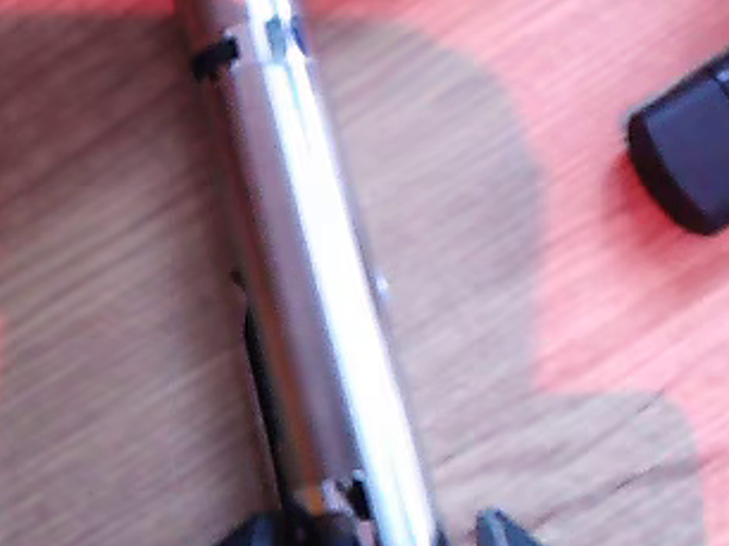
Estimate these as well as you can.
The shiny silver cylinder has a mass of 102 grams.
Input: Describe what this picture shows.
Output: A blurry close-up shows a shiny silver cylinder lying on a wood-grain surface tinted partly red, with a dark object at the right edge and dark tips at the bottom.
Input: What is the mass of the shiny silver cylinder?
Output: The shiny silver cylinder has a mass of 102 grams.
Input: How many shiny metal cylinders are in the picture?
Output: There is one shiny metal cylinder.
Input: Give me the range from the camera to the spot at 303,289. In inches, please. Leave out the unit.
Output: 5.1
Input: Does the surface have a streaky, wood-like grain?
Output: Yes, it does.
